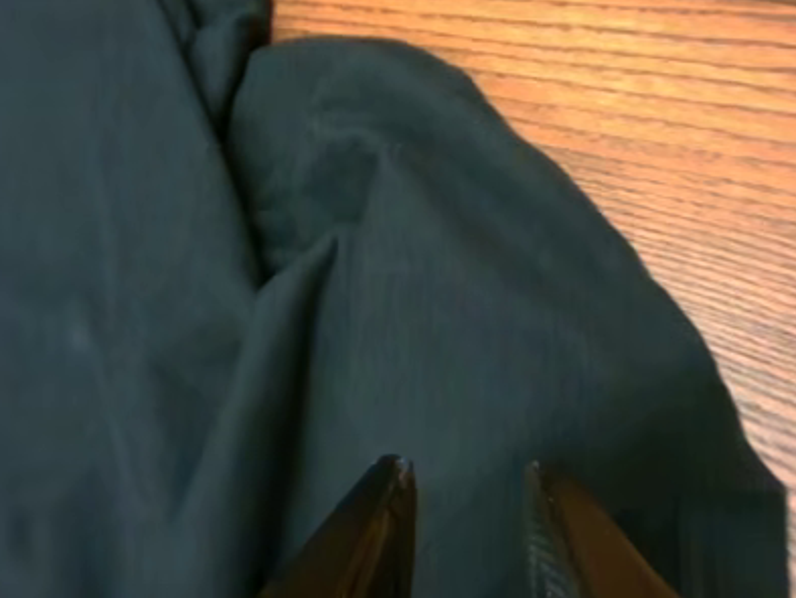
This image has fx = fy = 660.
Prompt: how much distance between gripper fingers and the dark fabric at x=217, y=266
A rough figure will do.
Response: 14 cm

